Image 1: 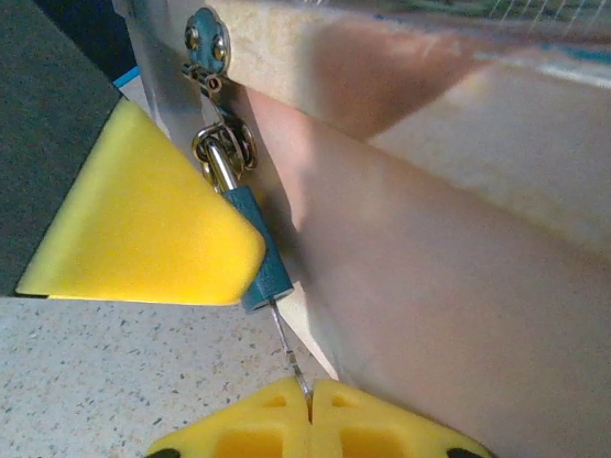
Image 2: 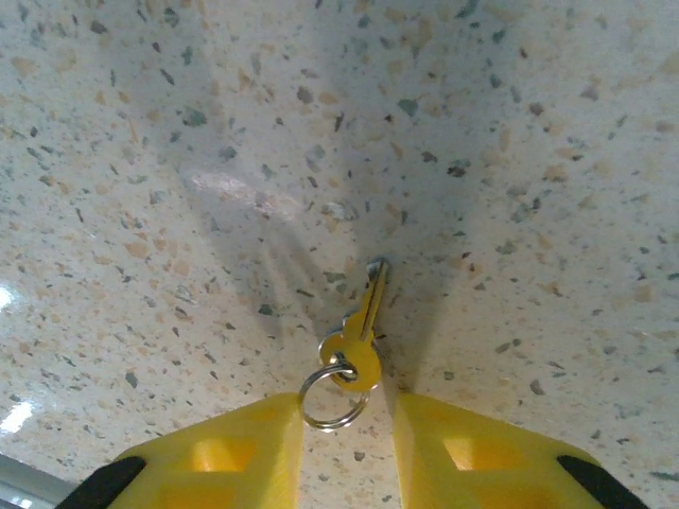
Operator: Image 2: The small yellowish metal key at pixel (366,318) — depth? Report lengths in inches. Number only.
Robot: 3.1
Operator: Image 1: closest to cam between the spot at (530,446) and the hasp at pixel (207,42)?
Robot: spot at (530,446)
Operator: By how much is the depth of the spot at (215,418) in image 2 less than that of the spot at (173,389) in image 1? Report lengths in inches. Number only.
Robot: 4.8
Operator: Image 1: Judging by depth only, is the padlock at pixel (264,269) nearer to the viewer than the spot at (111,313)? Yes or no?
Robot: yes
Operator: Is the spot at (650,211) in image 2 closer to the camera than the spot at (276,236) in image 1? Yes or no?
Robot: yes
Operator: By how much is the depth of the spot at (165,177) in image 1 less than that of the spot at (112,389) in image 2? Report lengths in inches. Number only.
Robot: 1.4
